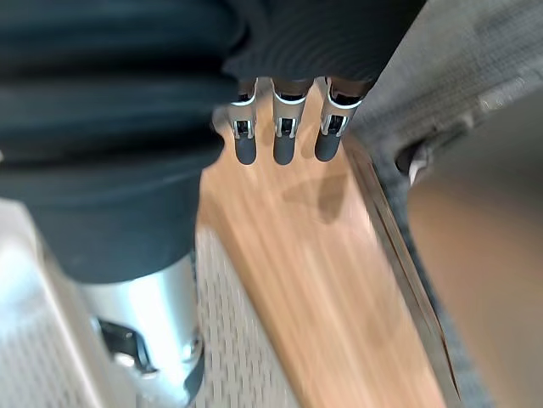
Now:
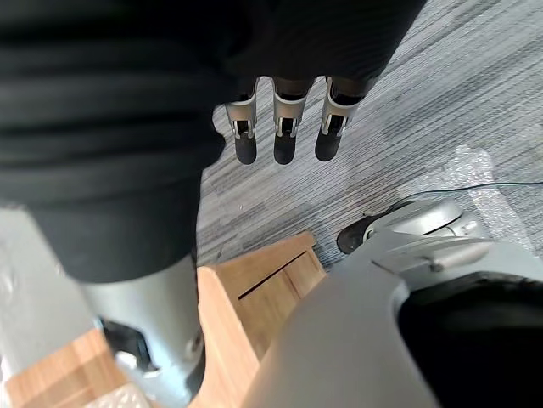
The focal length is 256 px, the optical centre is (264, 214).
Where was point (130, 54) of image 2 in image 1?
on the gripper
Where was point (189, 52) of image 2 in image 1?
on the gripper
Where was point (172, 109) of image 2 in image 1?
on the gripper
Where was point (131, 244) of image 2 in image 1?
on the gripper
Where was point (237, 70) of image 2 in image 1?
on the gripper
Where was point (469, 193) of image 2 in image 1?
out of view
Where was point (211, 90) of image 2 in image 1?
on the gripper
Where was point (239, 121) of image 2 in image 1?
on the gripper
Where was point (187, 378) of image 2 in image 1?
on the gripper
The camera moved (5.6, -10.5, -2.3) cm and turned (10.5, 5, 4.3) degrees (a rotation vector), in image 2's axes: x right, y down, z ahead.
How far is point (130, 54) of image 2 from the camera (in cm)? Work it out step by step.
In image 1: it moves with the camera, so can't triangulate
Depth by eye ≈ 4.1 cm
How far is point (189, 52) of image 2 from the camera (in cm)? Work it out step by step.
In image 1: it moves with the camera, so can't triangulate
Depth by eye ≈ 4.5 cm
